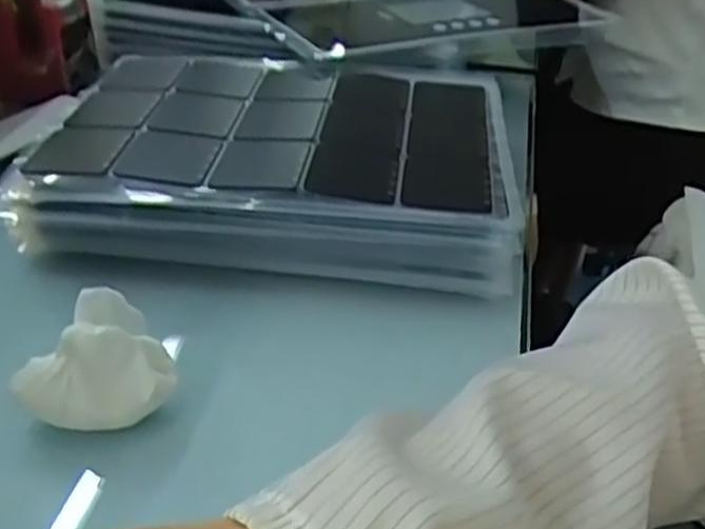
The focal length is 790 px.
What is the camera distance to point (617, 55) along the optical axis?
102.4 centimetres

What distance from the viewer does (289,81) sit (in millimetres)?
563

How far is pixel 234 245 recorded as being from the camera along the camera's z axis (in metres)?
0.433

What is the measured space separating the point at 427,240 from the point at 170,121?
0.184 metres

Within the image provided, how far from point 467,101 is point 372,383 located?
21.7 centimetres

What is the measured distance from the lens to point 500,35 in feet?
2.227

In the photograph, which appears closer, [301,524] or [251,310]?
[301,524]

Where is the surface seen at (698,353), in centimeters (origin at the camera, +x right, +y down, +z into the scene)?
(13.4, 3.4, 30.4)

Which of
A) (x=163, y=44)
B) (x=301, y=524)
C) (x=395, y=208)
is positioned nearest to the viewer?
(x=301, y=524)

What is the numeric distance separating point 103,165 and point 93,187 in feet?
0.057

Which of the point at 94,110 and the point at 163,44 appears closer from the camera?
the point at 94,110

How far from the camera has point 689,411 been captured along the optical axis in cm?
29.4

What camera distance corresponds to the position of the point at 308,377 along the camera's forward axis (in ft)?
1.556

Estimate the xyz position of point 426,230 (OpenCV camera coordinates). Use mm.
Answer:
(39, -18, 418)

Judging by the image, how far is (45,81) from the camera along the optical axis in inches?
24.21

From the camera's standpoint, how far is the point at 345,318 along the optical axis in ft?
1.468

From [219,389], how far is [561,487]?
10.62 inches

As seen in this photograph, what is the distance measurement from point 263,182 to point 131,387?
0.476 feet

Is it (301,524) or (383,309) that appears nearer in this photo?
(301,524)

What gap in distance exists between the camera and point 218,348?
0.472 metres

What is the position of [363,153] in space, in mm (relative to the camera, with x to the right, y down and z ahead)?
(6, -66, 475)

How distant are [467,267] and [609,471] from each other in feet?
0.580

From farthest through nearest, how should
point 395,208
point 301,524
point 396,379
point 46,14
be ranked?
point 46,14 > point 396,379 > point 395,208 > point 301,524
